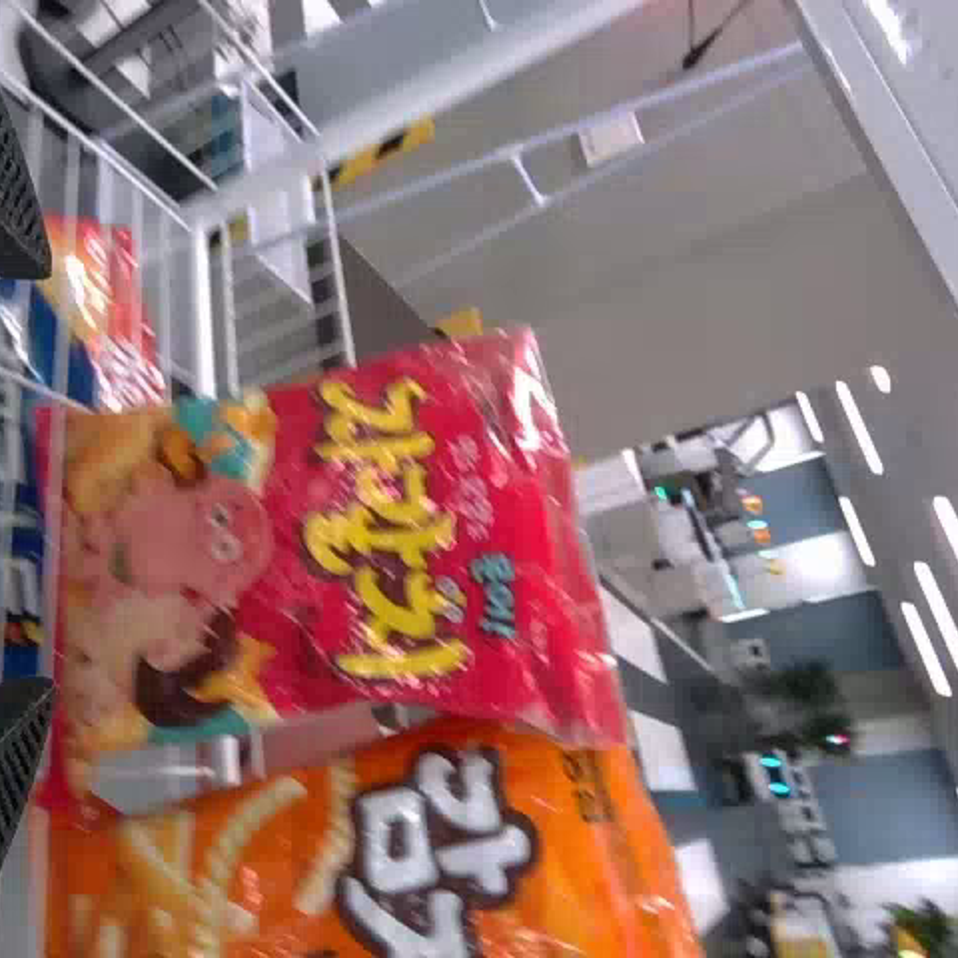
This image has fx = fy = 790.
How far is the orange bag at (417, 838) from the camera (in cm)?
28.0
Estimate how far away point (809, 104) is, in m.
1.407
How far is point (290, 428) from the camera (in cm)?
30.9
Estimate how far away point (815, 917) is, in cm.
621.2
